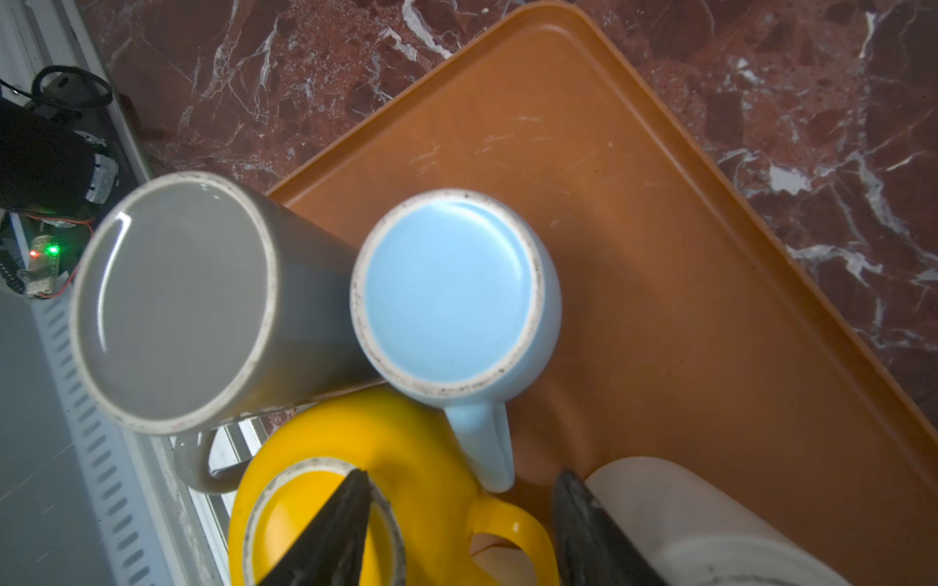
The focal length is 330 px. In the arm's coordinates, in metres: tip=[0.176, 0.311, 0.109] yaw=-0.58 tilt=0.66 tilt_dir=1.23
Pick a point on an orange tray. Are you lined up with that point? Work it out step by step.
Orange tray: at (660, 253)
Going straight down, the gripper lands at: (464, 460)
Error right in the image: about 0.101 m
Error up in the image: about 0.087 m
Image right, in the arm's axes = (cos(yaw), sin(yaw)) = (cos(-0.58), sin(-0.58)) = (0.836, -0.548)
Image up, in the arm's axes = (-sin(yaw), cos(yaw)) = (0.548, 0.836)
Move = error right * image right + error up * image up = 0.101 * (0.836, -0.548) + 0.087 * (0.548, 0.836) = (0.132, 0.017) m
Goal = tip + move = (0.176, 0.311) + (0.132, 0.017) = (0.308, 0.328) m
Distance to move = sqrt(0.132^2 + 0.017^2) = 0.133 m
Lined up (within 0.02 m)? 0.133 >= 0.02, so no
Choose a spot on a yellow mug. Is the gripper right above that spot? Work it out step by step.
Yellow mug: at (406, 446)
Going straight down, the gripper lands at: (464, 460)
Error right in the image: about -0.017 m
Error up in the image: about 0.008 m
Image right, in the arm's axes = (cos(yaw), sin(yaw)) = (cos(-0.58), sin(-0.58)) = (0.836, -0.548)
Image up, in the arm's axes = (-sin(yaw), cos(yaw)) = (0.548, 0.836)
Move = error right * image right + error up * image up = -0.017 * (0.836, -0.548) + 0.008 * (0.548, 0.836) = (-0.010, 0.016) m
Goal = tip + move = (0.176, 0.311) + (-0.010, 0.016) = (0.166, 0.327) m
Distance to move = sqrt((-0.010)^2 + 0.016^2) = 0.019 m
Lined up (within 0.02 m)? 0.019 < 0.02, so yes
